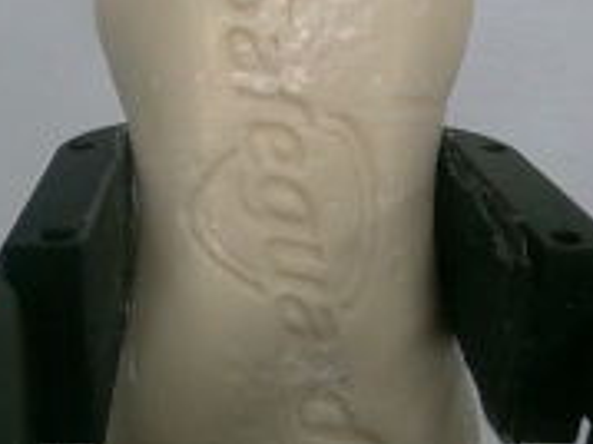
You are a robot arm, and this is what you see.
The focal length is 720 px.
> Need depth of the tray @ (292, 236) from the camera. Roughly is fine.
Not in frame.
> Locate the soap bar and estimate the distance from the camera (centimetres).
(289, 220), 9cm
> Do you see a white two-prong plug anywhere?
No.
